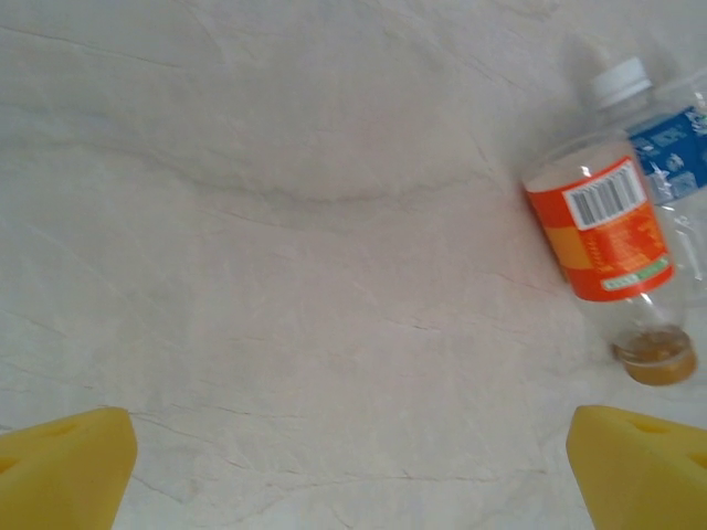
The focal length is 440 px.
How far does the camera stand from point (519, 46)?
0.288m

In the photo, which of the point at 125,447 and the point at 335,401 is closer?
the point at 125,447

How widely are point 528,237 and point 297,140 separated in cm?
15.9

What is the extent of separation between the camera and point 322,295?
0.721 ft

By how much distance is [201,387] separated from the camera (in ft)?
0.636

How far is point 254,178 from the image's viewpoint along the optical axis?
21.1 centimetres

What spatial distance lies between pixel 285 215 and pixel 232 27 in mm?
97

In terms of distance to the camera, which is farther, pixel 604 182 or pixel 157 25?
pixel 604 182

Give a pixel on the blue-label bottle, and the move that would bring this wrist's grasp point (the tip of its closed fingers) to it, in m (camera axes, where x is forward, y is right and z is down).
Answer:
(674, 142), offset (0.160, 0.192, -0.108)

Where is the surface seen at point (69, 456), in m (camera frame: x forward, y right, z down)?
(0.072, -0.047, 0.032)

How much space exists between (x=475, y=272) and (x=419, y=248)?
0.041 metres

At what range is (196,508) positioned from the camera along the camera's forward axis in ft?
0.618

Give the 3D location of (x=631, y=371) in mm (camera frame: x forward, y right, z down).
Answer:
(283, 187, 69)

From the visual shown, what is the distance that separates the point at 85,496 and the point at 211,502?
5.20 inches

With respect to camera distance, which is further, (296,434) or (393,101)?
(393,101)

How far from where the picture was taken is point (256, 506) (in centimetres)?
19.8

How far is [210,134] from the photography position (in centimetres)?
20.5

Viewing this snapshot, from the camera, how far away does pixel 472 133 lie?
0.266 meters

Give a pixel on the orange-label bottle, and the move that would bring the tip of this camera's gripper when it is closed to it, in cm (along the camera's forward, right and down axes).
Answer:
(602,226), offset (14.2, 13.8, -5.7)
